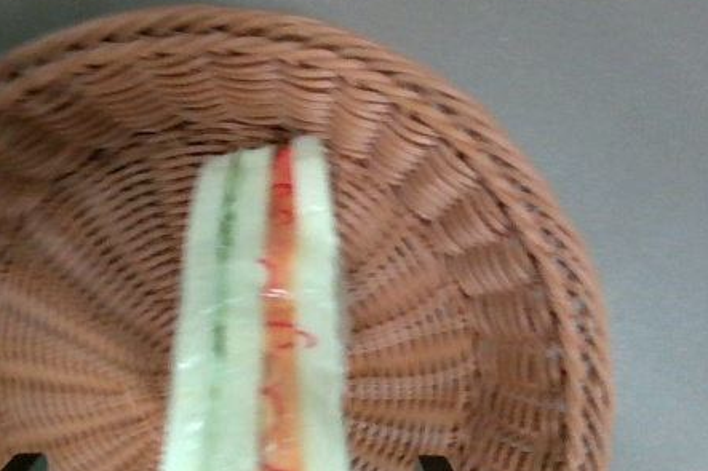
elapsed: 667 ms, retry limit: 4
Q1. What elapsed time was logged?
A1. The logged elapsed time is 667 ms.

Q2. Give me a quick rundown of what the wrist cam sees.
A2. A round brown wicker basket sits on a plain grey surface. Inside it is a long, pale wrapped item with a green stripe, an orange-red stripe and red markings, looking like a packaged sandwich. Two dark gripper tips just show at the bottom edge, and the image is a bit blurry.

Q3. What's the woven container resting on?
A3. a plain grey surface

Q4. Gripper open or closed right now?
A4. The gripper is open, with its two dark tips well apart.

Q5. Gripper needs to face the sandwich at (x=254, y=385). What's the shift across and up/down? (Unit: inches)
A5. 0.2 in to the right, 0.7 in up

